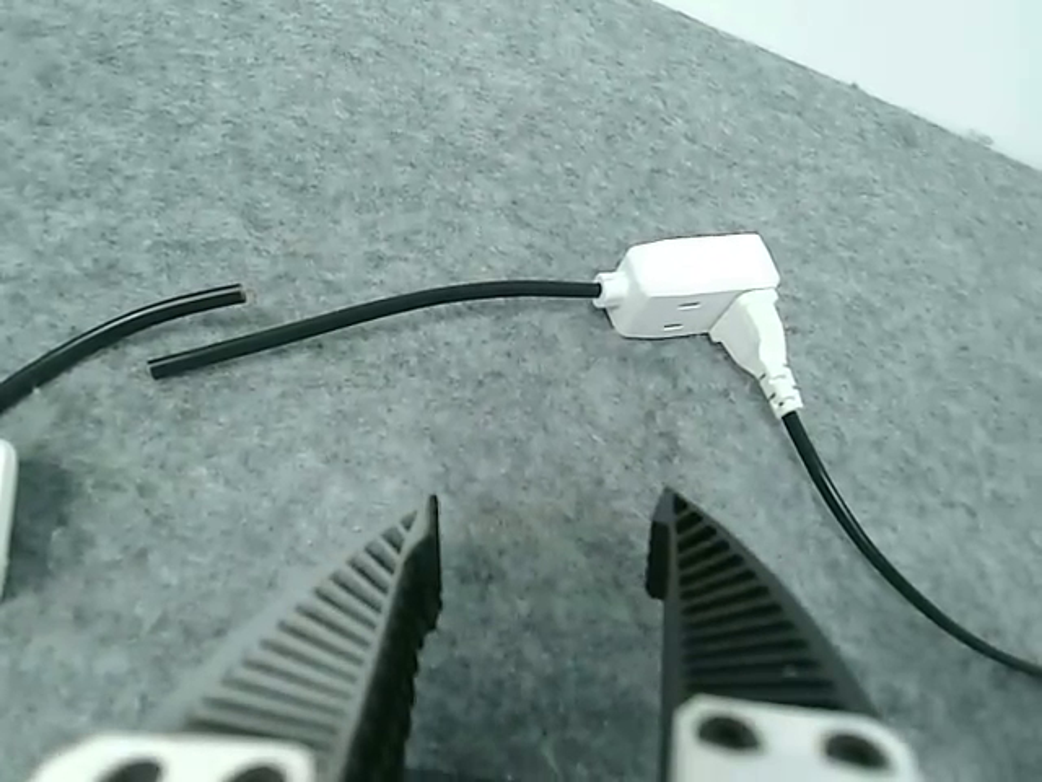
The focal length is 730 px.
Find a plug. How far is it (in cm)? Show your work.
Pixel: (671, 289)
Edge pixels: (602, 295), (776, 276)
Apparent size = sqrt((776 - 602)^2 + (295 - 276)^2) = 175 px
Real size: about 5.0 cm
Distance from the camera = focal length * real size / apparent size = 730 * 5.0 / 175 = 20.9 cm
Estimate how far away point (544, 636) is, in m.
0.160
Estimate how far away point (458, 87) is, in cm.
23.2
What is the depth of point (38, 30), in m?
0.198
